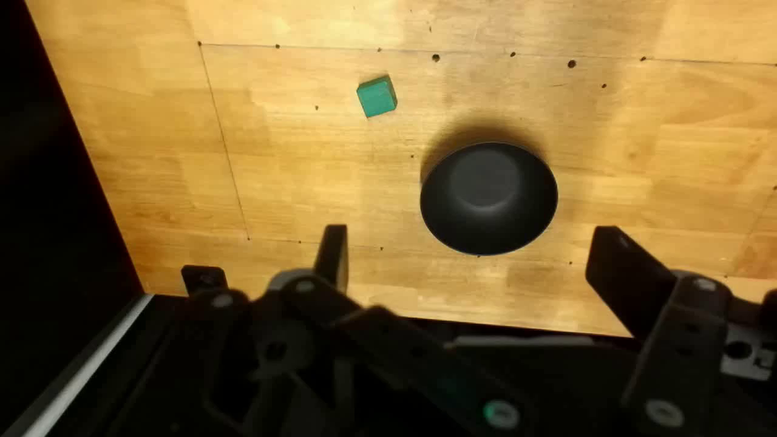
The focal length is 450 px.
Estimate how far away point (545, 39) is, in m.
0.419
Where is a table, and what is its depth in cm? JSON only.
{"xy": [668, 152], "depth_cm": 46.7}
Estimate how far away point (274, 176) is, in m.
0.540
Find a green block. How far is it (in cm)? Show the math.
Position in the image: (377, 97)
Edges: (371, 79), (383, 113)
Size in pixels = sqrt((383 - 371)^2 + (113 - 79)^2) = 36 px
Physical size ≈ 3.6 cm
Depth = focal length * physical size / size in pixels = 450 * 3.6 / 36 = 45.0 cm
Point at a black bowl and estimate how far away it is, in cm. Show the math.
Position in the image: (489, 200)
Edges: (421, 208), (557, 189)
Size in pixels = sqrt((557 - 421)^2 + (208 - 189)^2) = 137 px
Physical size ≈ 14.3 cm
Depth = focal length * physical size / size in pixels = 450 * 14.3 / 137 = 47.0 cm
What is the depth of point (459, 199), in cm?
52.1
